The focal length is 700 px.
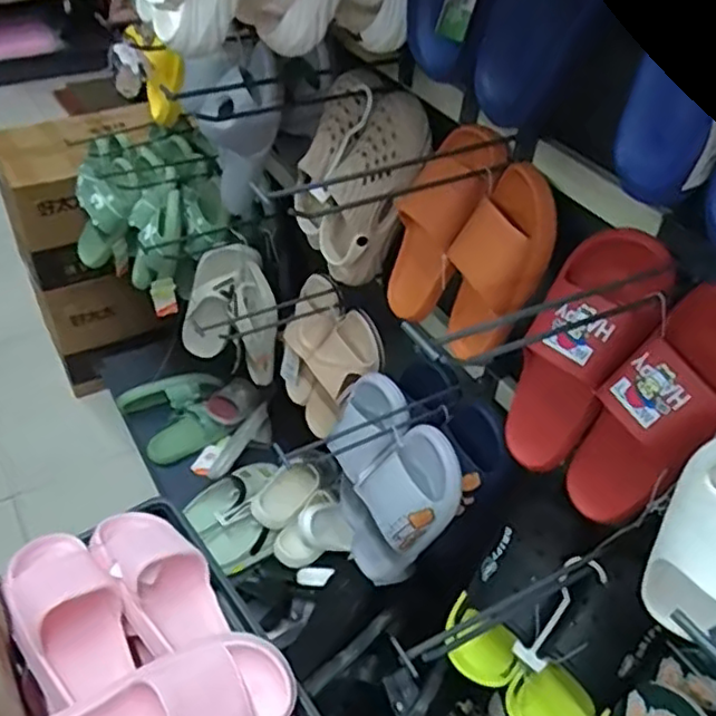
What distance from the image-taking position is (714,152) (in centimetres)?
52.0

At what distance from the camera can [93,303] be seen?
2186 mm

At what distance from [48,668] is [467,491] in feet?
1.808

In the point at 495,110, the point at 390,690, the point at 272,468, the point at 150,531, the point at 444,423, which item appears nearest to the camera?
the point at 495,110

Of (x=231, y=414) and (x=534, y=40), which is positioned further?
(x=231, y=414)

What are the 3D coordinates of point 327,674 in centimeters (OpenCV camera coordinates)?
(-5.4, 56.2, 125.0)

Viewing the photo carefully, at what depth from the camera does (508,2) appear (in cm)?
63.5

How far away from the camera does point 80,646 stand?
0.793 m

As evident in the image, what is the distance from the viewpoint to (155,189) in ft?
5.112

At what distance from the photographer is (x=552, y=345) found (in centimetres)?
69.7

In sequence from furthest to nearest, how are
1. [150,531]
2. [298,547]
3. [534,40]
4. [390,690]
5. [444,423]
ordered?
[298,547] → [390,690] → [444,423] → [150,531] → [534,40]

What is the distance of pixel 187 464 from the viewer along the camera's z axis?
1859 mm

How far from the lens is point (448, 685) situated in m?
1.194

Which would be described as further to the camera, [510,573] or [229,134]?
[229,134]

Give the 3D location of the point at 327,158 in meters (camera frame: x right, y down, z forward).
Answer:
(-0.045, -0.293, 1.034)

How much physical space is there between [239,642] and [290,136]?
788 mm

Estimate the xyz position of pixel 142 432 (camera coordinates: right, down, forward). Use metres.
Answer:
(-0.593, 0.204, 1.933)

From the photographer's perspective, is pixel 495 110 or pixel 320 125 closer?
pixel 495 110

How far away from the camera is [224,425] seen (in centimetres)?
189.2

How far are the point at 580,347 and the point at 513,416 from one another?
0.147 metres

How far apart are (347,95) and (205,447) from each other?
3.723 ft

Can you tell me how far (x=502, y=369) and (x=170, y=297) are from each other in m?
0.839

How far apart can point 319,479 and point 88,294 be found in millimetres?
1016
